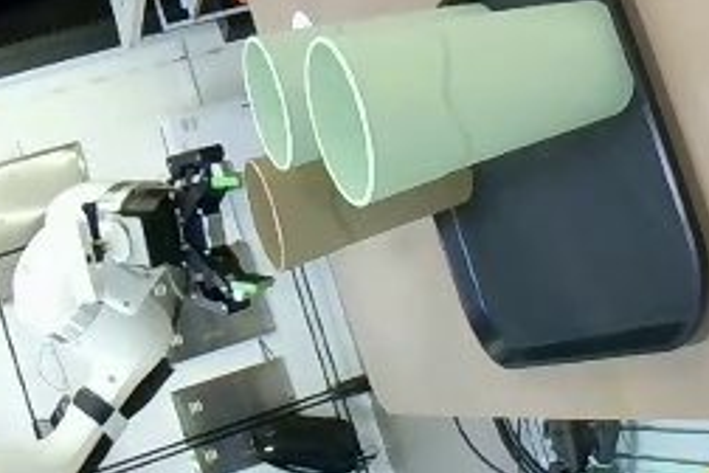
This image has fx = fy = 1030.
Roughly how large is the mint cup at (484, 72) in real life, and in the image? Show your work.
Physical size ≈ 16.9 cm
Edges: (314, 129), (616, 29)
Size in the image = √((616 − 314)² + (129 − 29)²) = 318 px
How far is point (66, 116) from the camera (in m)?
4.110
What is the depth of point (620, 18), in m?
0.511
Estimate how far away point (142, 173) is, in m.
4.177
